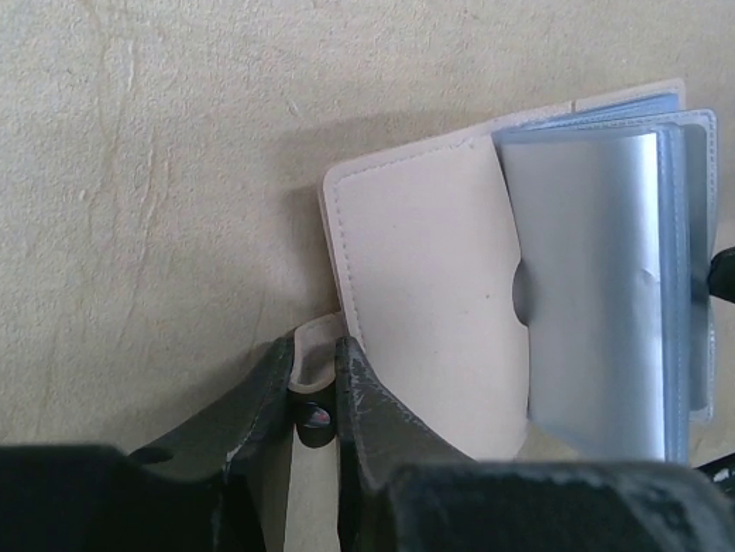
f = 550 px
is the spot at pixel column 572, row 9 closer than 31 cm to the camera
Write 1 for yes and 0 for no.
1
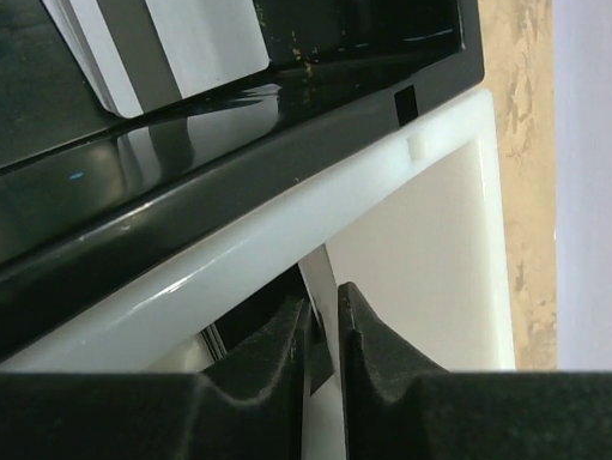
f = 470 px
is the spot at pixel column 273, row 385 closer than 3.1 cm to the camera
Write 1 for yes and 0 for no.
0
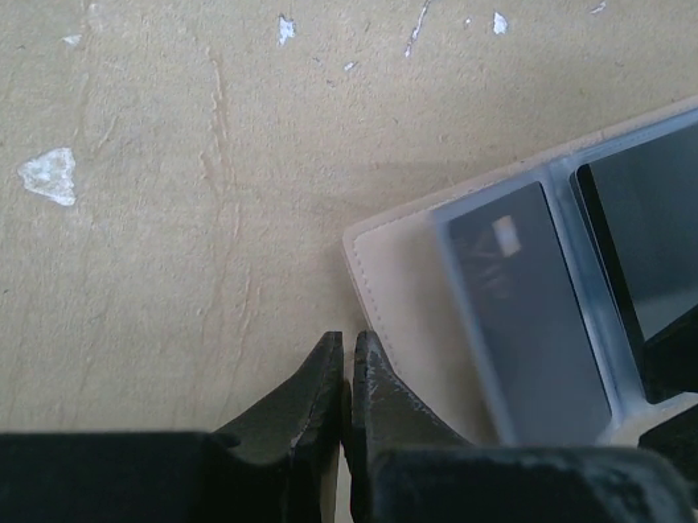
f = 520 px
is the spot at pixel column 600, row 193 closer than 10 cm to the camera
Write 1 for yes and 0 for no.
0
